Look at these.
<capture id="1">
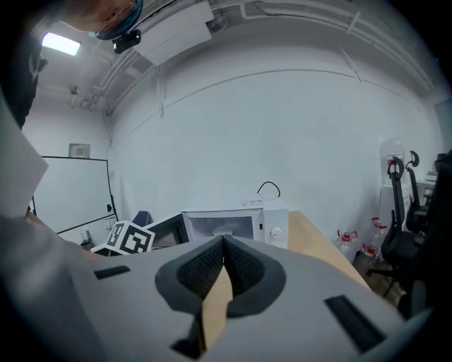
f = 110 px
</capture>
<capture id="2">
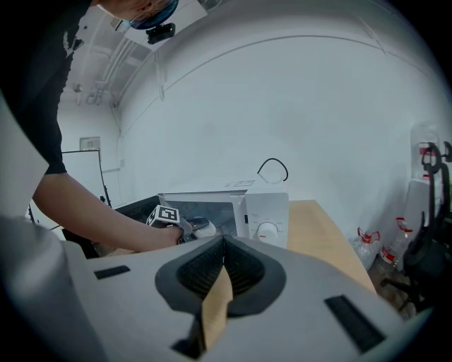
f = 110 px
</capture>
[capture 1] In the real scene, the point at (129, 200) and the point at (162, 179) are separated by 91.6 cm, point to point.
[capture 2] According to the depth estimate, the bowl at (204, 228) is 34.3 cm from the camera.
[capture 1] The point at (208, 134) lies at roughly 93.3 cm from the camera.
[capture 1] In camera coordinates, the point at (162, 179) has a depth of 111.3 cm.
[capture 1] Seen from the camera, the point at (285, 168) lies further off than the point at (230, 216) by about 41.6 cm.
